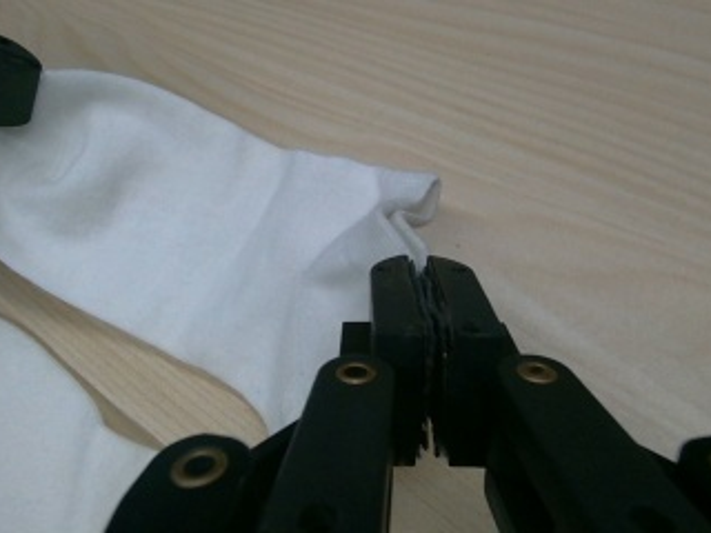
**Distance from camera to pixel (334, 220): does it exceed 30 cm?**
no

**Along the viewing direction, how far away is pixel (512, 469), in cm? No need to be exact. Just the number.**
7

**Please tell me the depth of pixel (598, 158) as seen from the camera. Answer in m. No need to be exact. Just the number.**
0.17

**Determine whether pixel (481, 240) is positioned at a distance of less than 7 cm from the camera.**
no

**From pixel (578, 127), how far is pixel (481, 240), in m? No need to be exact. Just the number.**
0.06

